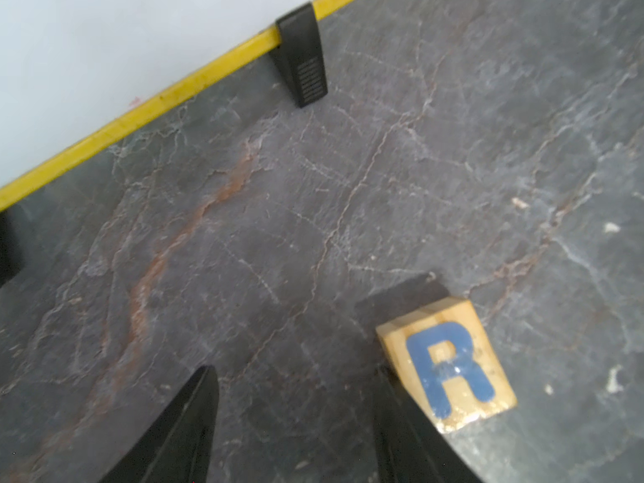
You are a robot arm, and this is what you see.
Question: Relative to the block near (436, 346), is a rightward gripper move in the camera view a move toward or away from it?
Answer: toward

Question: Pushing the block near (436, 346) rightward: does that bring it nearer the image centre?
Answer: no

